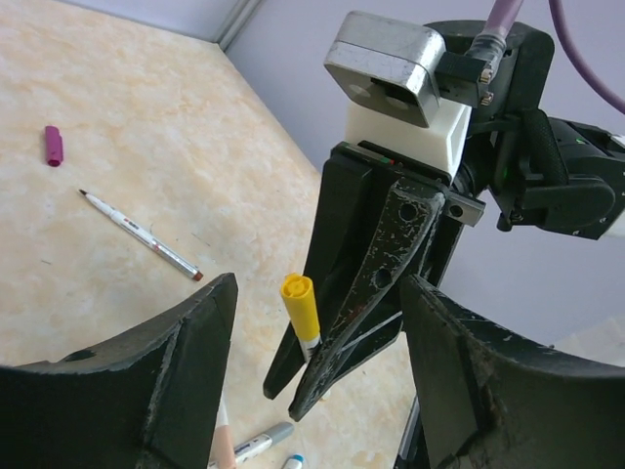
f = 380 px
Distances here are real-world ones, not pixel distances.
Point <17, 301> is how far from point <15, 263>? Tell me briefly.
Answer: Estimated: 31 millimeters.
What depth does the camera see point <17, 301> at? Tell me briefly.
Answer: Roughly 262 millimeters from the viewpoint.
Would you say point <200, 49> or point <191, 304> is farther from the camera? Answer in a sentence.
Answer: The more distant is point <200, 49>.
What's the distance from my viewpoint to point <377, 99>? Tell me briefly.
Answer: Estimated at 160 millimeters.
I need to know if point <385, 106> is closer than 70 millimeters to the camera.
Answer: No
i need the depth for point <159, 455>
Tell me briefly.
Answer: 79 millimeters, roughly.
How far from the camera would you say point <15, 263> is? Tell me briefly.
Answer: Somewhere near 276 millimeters.
Not the pixel distance, the real one: how far is point <377, 99> from point <200, 49>? Tell me briefly.
Answer: About 657 millimeters, straight-line.
